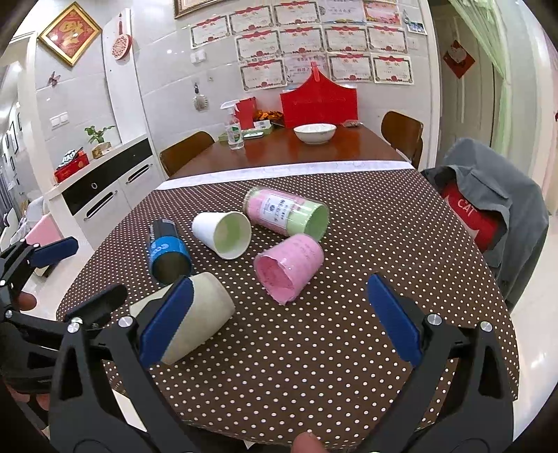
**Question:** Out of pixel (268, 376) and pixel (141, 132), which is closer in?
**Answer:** Pixel (268, 376)

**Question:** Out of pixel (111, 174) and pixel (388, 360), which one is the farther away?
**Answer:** Pixel (111, 174)

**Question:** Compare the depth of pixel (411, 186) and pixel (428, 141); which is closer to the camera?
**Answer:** Pixel (411, 186)

